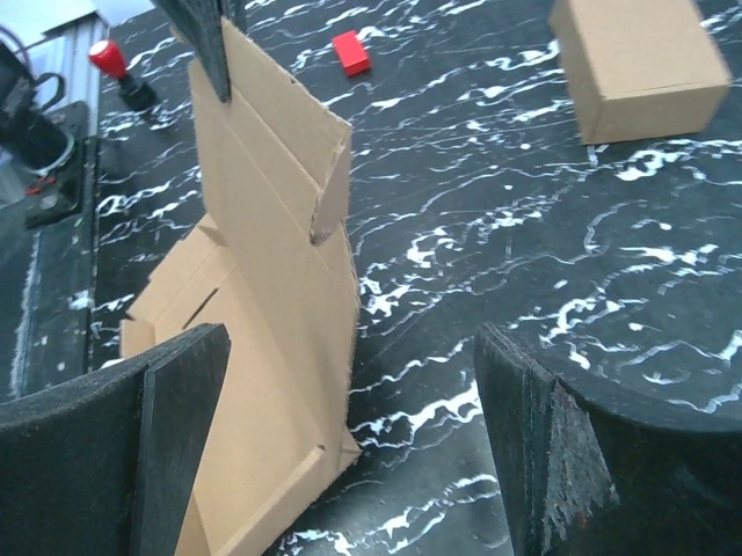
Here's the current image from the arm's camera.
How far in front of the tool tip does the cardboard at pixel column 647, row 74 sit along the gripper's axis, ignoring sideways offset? 272 mm more.
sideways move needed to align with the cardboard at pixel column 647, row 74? About 234 mm right, I think.
